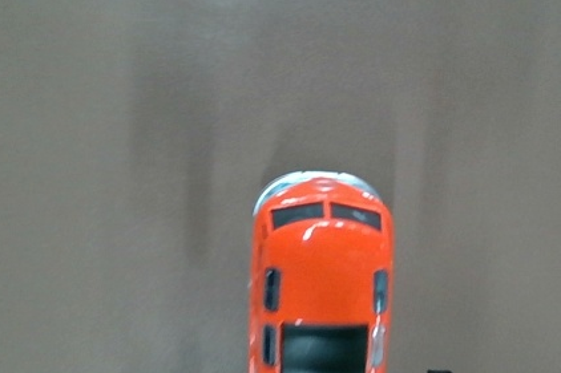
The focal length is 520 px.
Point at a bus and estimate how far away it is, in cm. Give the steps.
Position in the image: (322, 223)
Endpoints: (249, 335), (387, 339)
Size in the image = √((387 - 249)² + (339 - 335)²) = 138 px
Actual size ≈ 4.6 cm
Depth = focal length × actual size / size in the image = 520 × 4.6 / 138 = 17.3 cm
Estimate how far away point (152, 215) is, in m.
0.200
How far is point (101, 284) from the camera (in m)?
0.201
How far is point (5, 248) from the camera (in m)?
0.197
